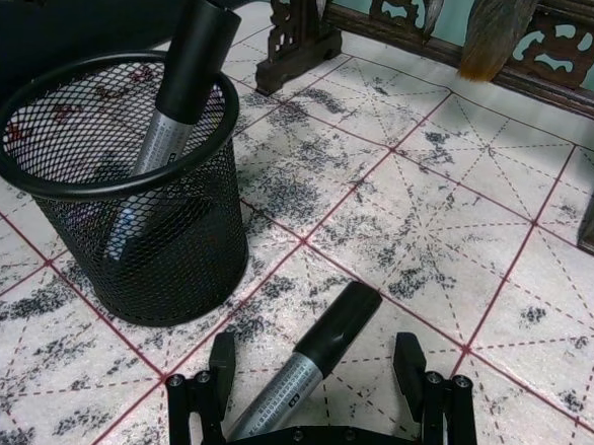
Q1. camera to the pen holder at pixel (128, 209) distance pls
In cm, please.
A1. About 13.7 cm.

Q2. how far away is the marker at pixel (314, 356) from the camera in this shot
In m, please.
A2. About 0.172 m.

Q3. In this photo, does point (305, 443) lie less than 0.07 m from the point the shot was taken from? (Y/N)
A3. N.

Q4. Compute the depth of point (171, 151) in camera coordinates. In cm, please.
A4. About 16.9 cm.

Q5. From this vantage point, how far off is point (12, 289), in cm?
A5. About 20.6 cm.

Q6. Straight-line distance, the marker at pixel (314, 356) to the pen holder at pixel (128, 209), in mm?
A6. About 97 mm.

